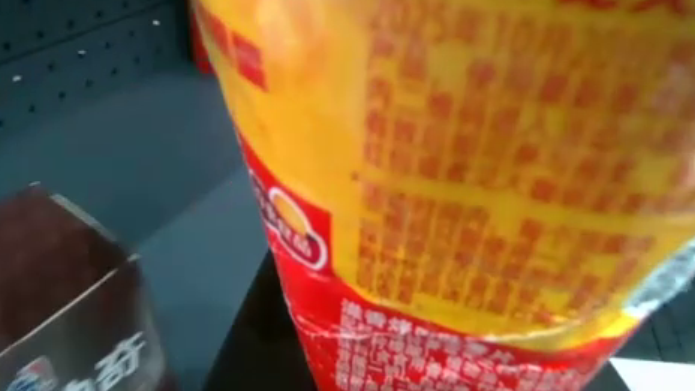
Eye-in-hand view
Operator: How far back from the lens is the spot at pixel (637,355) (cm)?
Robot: The depth is 40.8 cm.
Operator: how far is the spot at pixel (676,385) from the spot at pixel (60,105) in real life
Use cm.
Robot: Just about 54.2 cm.
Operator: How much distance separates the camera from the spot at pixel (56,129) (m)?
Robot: 0.369 m or so.
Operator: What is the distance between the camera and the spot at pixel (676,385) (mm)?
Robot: 389 mm or so.
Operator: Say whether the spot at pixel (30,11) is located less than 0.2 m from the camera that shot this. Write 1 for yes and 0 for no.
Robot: 0
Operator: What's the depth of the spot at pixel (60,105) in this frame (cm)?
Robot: 38.1 cm, roughly.
